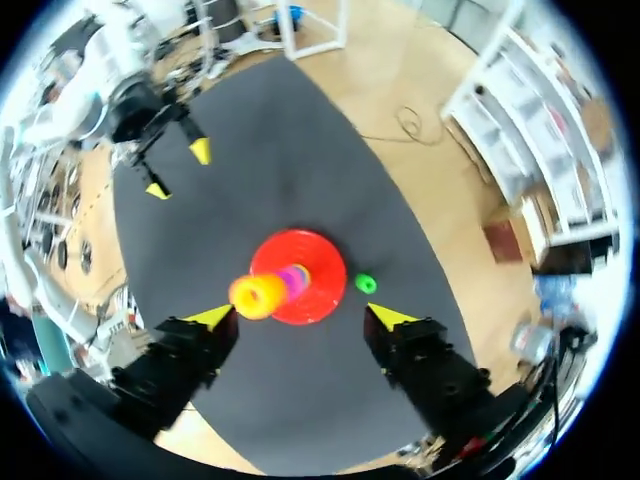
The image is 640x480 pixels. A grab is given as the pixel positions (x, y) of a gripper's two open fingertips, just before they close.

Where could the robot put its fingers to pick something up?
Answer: [[357, 293], [372, 271]]

